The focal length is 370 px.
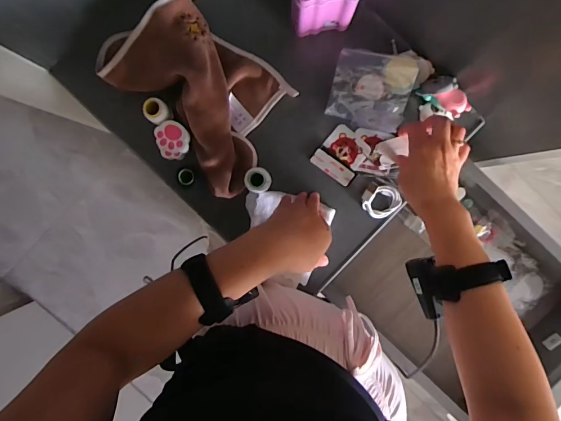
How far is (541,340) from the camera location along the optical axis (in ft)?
1.915

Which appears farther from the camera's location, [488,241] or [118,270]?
[118,270]

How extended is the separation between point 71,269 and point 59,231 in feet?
0.393

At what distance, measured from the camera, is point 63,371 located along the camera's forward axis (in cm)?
26.9

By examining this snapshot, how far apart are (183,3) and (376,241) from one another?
1.481 feet

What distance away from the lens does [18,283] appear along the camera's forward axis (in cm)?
105.3

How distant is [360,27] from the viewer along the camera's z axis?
49.7cm

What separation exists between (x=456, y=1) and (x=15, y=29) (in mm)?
553

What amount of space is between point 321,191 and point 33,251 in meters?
0.972

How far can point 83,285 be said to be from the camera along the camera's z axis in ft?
3.695

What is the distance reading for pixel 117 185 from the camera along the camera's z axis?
46.73 inches

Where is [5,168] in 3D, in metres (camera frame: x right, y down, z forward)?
(-0.894, -0.137, 1.208)

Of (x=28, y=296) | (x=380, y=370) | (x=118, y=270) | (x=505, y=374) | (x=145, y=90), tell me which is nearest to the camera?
(x=505, y=374)

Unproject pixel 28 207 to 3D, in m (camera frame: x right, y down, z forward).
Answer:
(-0.785, -0.008, 1.155)

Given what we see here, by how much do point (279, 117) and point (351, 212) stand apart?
0.518 feet

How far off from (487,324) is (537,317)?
14.17 inches

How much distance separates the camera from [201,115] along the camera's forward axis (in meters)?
0.451

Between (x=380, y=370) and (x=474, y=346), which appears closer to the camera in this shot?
(x=474, y=346)

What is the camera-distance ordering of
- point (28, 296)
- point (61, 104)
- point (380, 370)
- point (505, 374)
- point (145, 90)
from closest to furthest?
point (505, 374), point (380, 370), point (145, 90), point (61, 104), point (28, 296)

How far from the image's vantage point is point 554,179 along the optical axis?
3.711ft

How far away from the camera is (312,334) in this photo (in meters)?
0.399

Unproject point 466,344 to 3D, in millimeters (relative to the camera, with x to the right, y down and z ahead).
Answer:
(176, 127, 356)
